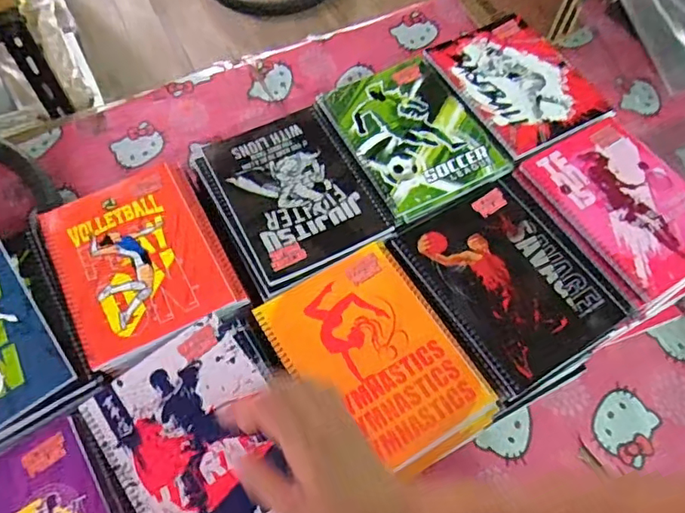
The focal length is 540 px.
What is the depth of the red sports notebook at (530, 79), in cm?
67.7
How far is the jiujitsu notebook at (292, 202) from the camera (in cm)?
59.9
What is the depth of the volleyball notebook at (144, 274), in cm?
56.8
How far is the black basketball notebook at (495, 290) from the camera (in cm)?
55.4
